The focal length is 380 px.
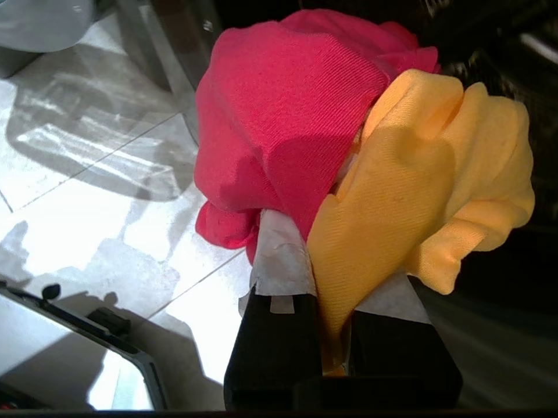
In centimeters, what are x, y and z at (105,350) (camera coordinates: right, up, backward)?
(-22.6, -18.5, -49.6)

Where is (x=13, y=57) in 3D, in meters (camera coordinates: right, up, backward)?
(-0.566, 0.325, -0.817)

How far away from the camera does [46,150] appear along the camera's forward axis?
2.652ft

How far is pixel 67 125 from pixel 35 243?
0.856 feet

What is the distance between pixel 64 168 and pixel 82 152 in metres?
0.048

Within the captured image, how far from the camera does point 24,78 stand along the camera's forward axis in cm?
84.7

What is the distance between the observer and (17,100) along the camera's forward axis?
2.732 ft

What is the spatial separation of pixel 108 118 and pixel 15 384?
0.546m

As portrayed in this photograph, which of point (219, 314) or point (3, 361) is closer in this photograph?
point (3, 361)

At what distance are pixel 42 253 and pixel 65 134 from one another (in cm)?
25.8

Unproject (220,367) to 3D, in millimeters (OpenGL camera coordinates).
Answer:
(-113, -311, -740)

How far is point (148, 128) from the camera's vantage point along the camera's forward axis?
83.6 centimetres

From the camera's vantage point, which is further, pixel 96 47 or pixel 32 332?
pixel 96 47

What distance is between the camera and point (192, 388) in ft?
2.391

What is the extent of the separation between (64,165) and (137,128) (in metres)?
0.167

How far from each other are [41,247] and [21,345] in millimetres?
311

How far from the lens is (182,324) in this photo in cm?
75.0

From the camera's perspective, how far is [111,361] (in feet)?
1.626

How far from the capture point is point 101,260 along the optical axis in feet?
2.503

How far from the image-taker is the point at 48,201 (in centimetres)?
77.9

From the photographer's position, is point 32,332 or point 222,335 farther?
point 222,335
